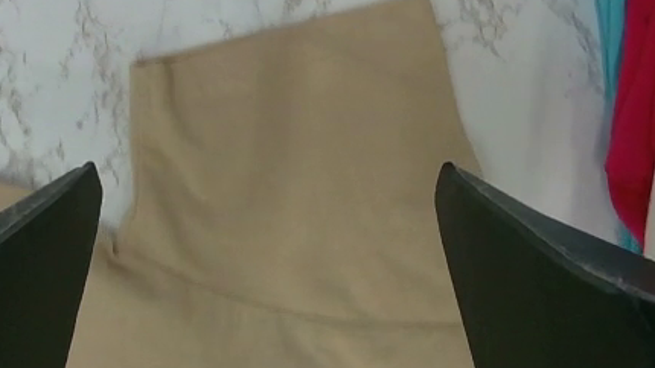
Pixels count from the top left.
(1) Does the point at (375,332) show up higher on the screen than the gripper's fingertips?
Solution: No.
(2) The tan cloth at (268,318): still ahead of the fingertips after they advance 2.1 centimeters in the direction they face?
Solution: Yes.
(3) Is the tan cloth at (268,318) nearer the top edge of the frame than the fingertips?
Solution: No.
